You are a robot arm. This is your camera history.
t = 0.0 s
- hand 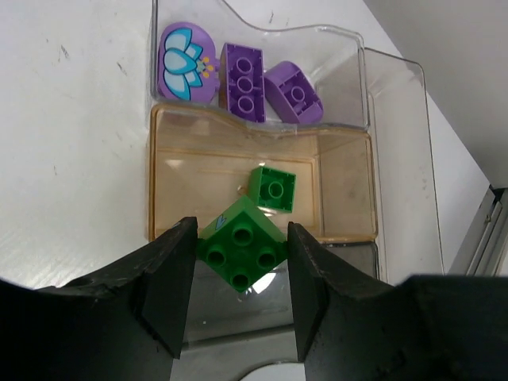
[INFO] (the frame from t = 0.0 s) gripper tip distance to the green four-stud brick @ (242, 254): 17 millimeters
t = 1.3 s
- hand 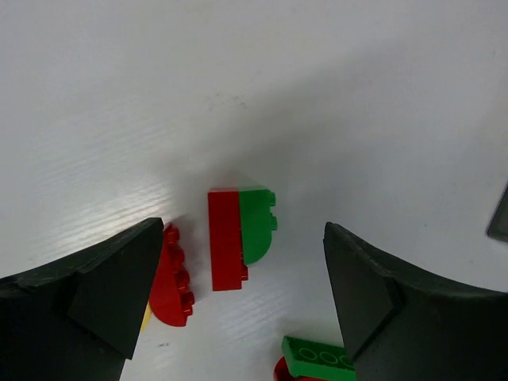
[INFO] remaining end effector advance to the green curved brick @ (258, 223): 29 millimeters
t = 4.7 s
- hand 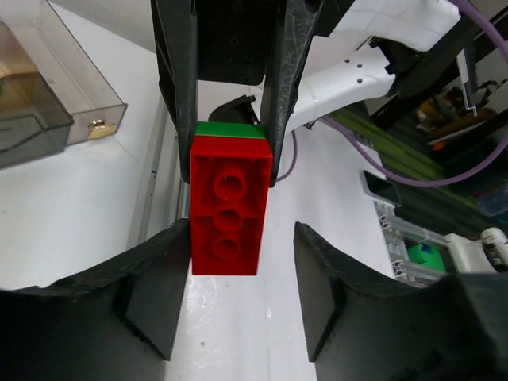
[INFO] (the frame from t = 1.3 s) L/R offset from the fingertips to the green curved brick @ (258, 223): Right 9 millimeters
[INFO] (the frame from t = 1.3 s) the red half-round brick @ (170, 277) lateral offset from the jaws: Left 46 millimeters
